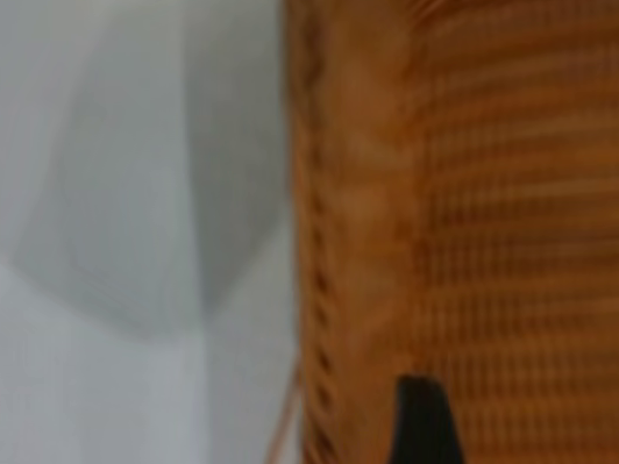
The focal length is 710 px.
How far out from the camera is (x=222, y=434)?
30.8 cm

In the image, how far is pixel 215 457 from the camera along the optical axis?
0.309 m

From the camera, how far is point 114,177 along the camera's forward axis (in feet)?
1.023

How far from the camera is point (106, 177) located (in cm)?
31.3

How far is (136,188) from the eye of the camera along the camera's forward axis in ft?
1.015

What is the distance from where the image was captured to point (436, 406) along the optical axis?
111 mm
